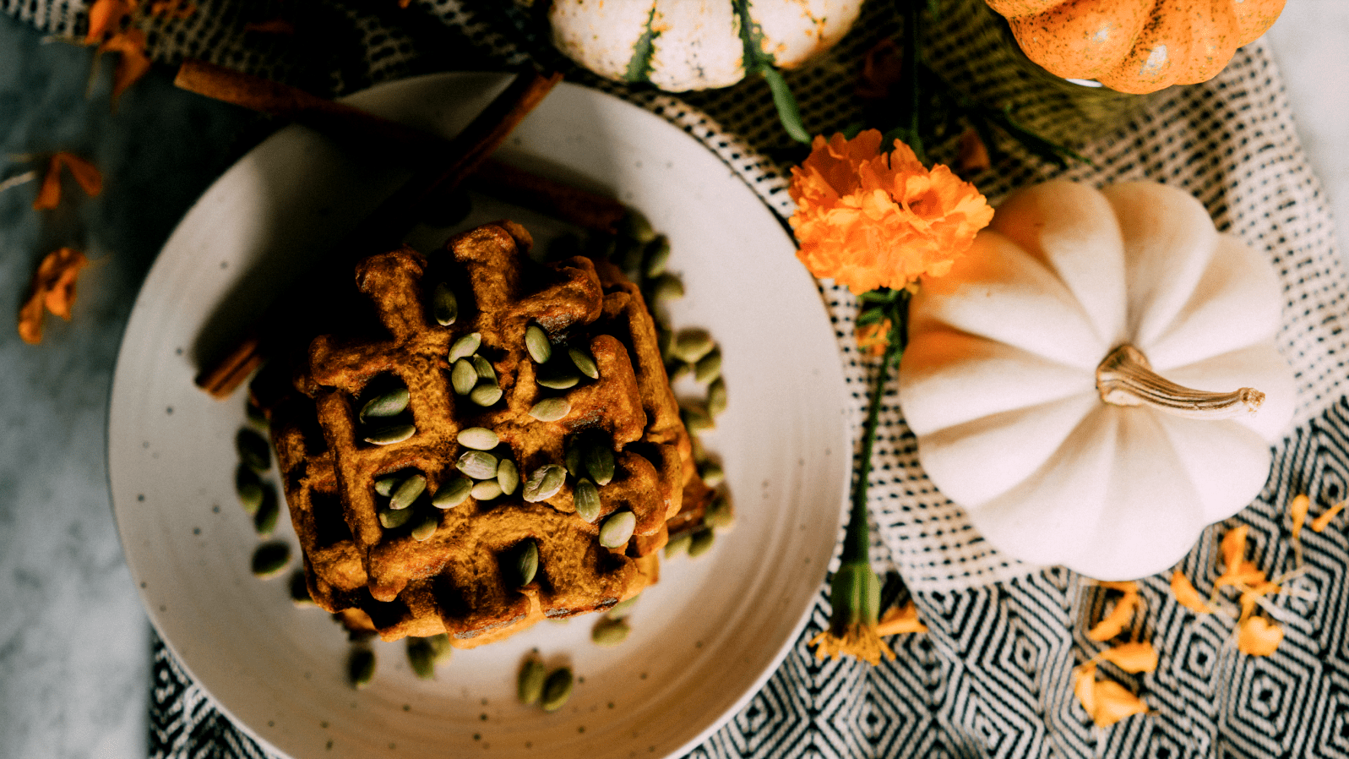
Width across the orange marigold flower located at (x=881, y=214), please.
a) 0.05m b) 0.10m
a
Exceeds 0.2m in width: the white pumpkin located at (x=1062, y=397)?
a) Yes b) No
b
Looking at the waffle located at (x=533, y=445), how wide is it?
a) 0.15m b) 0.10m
b
